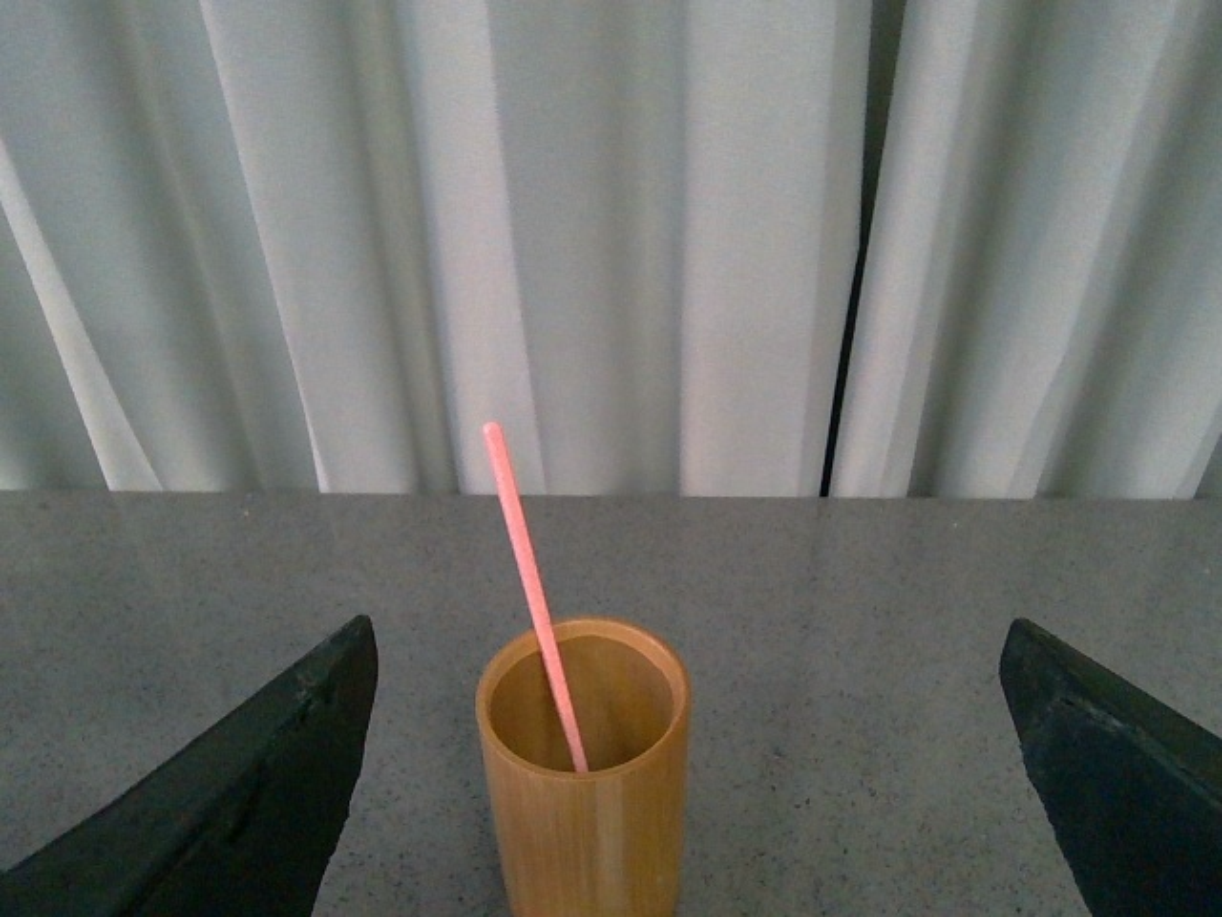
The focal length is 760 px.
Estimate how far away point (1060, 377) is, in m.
0.597
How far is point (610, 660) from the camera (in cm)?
32.0
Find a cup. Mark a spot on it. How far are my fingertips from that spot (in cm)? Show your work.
Where the fingertips would meet: at (672, 639), depth ≈ 10.0 cm
Cup: at (592, 841), depth ≈ 27.1 cm
Forward = object depth − fingertip depth = 27.1 − 10.0 = 17.1 cm
Right of the fingertips ≈ -1.5 cm
Down from the fingertips ≈ 11.1 cm
Total distance = √(forward² + right² + down²) = √(17.1² + (-1.5)² + 11.1²) = 20.4 cm
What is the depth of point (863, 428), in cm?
62.2
